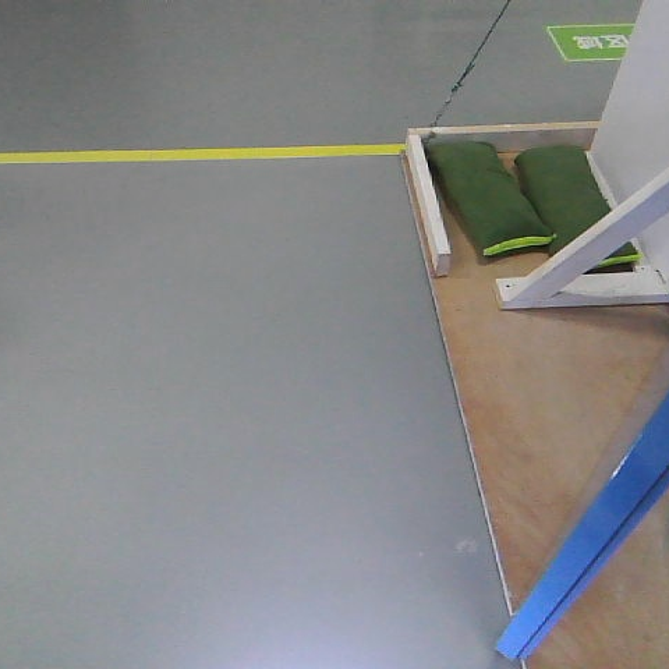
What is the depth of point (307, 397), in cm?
154.7
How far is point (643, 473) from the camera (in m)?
0.68
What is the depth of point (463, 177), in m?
1.89
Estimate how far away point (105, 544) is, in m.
1.35
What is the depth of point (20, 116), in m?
2.35
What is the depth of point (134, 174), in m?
2.06
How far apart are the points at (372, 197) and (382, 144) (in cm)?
27.8
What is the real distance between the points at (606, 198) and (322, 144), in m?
0.86
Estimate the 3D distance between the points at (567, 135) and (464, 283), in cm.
71.9
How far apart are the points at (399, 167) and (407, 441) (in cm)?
94.0
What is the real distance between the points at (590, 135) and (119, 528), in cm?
170.8
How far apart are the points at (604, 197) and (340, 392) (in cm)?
96.6
